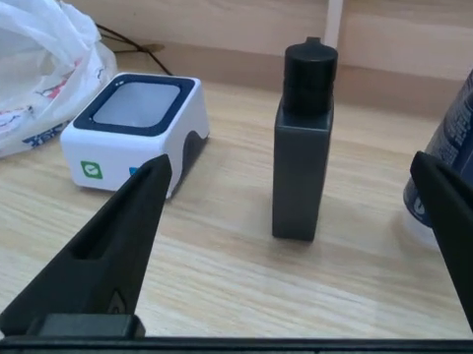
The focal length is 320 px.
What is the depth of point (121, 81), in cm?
32.8
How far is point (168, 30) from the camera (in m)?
0.62
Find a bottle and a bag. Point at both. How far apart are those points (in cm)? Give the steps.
Bottle: at (304, 116), depth ≈ 19.4 cm
Bag: at (35, 63), depth ≈ 50.9 cm
Offset in the image plane ≈ 41.9 cm
Depth offset = 50.9 - 19.4 = 31.5 cm
Straight-line distance = sqrt(offset in the image plane^2 + depth offset^2) = sqrt(41.9^2 + 31.5^2) = 52.4 cm
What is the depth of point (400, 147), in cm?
36.0
